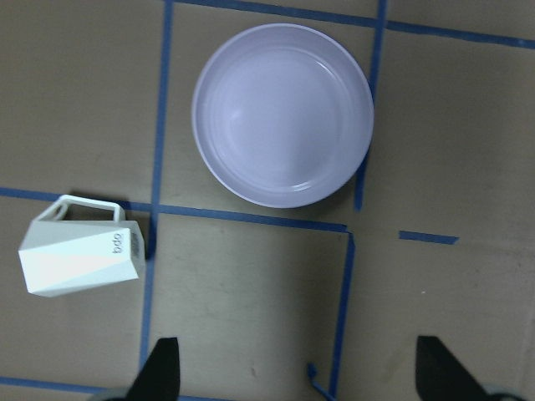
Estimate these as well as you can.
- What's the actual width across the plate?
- around 20.1 centimeters
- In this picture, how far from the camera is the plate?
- around 44.8 centimeters
